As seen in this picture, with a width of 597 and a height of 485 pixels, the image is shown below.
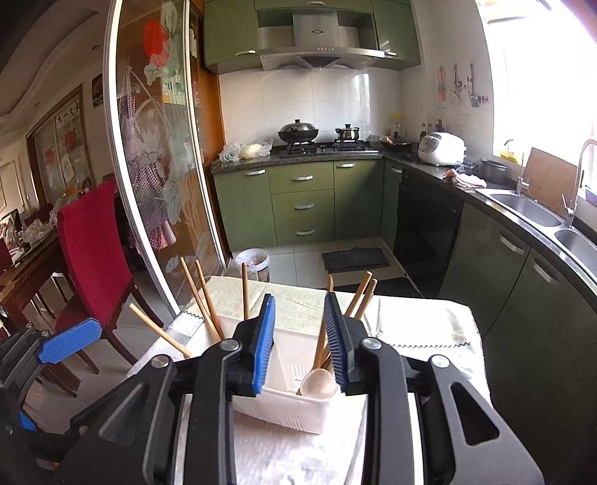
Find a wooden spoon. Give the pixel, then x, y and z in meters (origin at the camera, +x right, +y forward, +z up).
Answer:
[319, 382], at (0.016, 0.137, -0.093)

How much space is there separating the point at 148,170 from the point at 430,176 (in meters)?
1.317

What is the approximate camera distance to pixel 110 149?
51.6cm

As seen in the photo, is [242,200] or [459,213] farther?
[242,200]

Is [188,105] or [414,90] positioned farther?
[414,90]

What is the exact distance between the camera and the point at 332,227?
182.4cm

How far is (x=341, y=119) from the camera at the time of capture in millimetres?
1859

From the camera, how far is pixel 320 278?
1.638 metres

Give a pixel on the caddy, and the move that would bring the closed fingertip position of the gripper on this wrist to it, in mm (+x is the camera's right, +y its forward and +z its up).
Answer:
[284, 401], offset (-11, 25, -88)

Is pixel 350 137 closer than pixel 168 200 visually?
No

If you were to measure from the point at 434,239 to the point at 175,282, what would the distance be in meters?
1.307

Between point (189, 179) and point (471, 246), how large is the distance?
1.489m

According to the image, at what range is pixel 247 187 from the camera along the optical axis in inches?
63.03

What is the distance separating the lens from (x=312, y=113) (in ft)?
5.983

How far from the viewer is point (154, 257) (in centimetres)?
76.9

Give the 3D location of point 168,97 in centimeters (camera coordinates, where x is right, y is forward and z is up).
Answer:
(-65.9, 86.6, 76.9)

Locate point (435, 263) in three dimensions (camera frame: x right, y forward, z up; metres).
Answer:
(0.748, 1.075, -0.092)

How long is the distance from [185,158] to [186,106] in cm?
35.9

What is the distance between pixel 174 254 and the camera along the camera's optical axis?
97.0 centimetres

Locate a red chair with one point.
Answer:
(90, 242)
